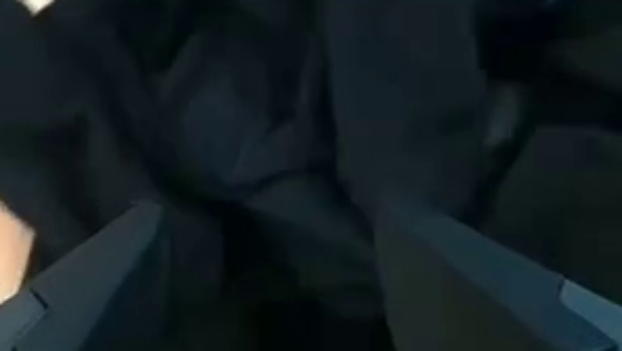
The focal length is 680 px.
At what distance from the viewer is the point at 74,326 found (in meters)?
0.065

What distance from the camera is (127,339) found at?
8.1cm

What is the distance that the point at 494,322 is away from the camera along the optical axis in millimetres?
75

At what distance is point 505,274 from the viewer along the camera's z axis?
0.274 ft

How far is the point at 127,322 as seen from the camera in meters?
0.080

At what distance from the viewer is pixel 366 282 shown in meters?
0.203

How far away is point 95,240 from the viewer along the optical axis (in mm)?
87

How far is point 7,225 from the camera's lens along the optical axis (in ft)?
0.890

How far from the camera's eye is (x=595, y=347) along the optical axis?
6.7cm
